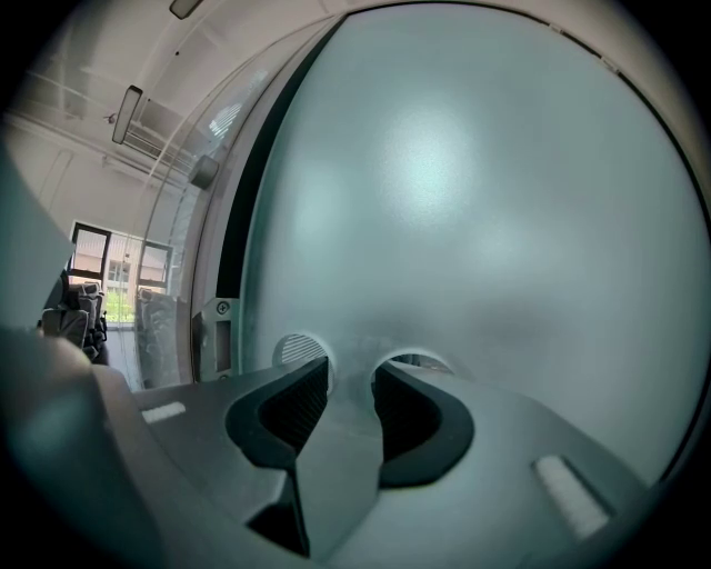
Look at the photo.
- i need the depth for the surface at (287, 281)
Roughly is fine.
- 12 cm
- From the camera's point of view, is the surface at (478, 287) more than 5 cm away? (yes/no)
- yes
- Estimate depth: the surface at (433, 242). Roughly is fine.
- 11 cm
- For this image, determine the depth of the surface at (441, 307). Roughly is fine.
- 11 cm
